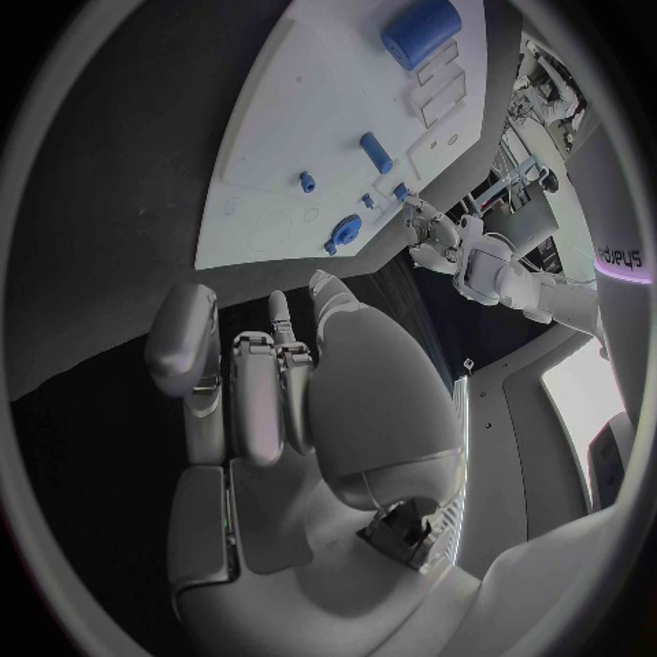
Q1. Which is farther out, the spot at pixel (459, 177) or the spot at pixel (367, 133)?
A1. As for the spot at pixel (459, 177) and the spot at pixel (367, 133), the farther away is the spot at pixel (459, 177).

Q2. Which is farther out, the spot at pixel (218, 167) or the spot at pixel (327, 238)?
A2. As for the spot at pixel (218, 167) and the spot at pixel (327, 238), the farther away is the spot at pixel (327, 238).

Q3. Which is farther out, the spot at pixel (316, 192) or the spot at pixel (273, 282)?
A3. As for the spot at pixel (316, 192) and the spot at pixel (273, 282), the farther away is the spot at pixel (273, 282).

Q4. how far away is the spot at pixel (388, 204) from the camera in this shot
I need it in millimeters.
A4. The range from the camera to the spot at pixel (388, 204) is 317 mm.

